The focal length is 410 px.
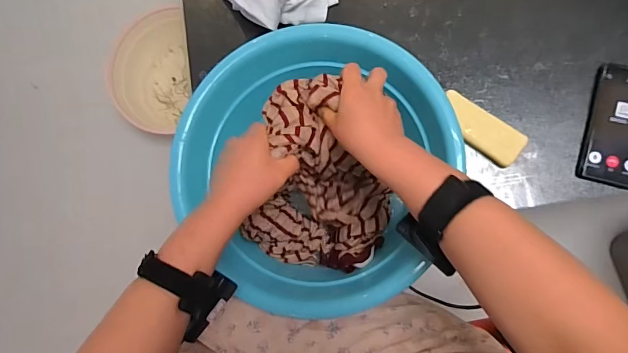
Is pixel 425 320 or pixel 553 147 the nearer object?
pixel 425 320

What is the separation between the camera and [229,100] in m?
0.549

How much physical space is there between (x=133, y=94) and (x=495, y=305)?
40.83 inches

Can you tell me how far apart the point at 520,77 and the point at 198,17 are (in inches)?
20.14

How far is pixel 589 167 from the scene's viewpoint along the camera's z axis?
0.569m

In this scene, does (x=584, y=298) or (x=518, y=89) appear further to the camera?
(x=518, y=89)

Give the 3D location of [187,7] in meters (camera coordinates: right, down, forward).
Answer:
(-0.209, -0.279, 0.687)

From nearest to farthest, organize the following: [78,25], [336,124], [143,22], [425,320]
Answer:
[336,124] < [425,320] < [143,22] < [78,25]

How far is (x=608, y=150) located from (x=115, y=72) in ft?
3.427

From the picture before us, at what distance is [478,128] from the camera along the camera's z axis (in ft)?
1.940

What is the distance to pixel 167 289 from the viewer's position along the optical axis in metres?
0.359

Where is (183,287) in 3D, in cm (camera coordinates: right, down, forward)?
(-11.5, 9.8, 36.6)

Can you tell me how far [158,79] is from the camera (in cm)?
116.0

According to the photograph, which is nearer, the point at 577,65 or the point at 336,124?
the point at 336,124

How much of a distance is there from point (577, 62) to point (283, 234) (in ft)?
1.589

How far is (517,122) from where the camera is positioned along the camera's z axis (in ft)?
1.955

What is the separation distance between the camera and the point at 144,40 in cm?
112.1

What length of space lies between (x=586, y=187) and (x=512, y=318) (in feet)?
1.206

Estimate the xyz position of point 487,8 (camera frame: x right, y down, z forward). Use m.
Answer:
(0.258, -0.251, 0.619)

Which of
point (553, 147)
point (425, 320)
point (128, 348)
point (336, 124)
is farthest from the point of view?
point (553, 147)

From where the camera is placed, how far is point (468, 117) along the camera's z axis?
594 mm

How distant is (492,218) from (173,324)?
27.2cm

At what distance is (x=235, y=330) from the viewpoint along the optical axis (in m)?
0.511
